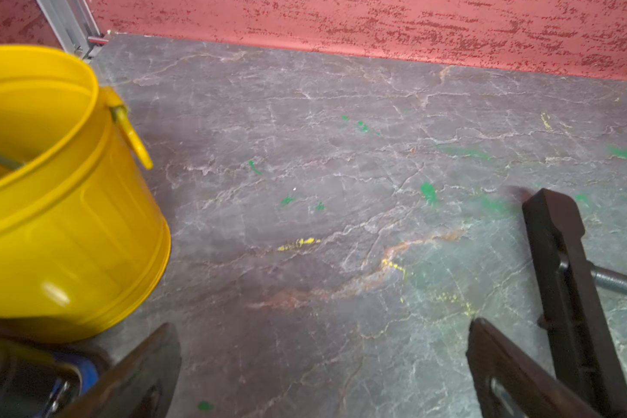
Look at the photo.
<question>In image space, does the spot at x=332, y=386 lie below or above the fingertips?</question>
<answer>below</answer>
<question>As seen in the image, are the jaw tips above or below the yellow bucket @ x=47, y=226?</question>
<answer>below</answer>
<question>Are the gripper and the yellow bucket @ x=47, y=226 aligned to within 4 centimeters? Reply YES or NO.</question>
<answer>NO</answer>
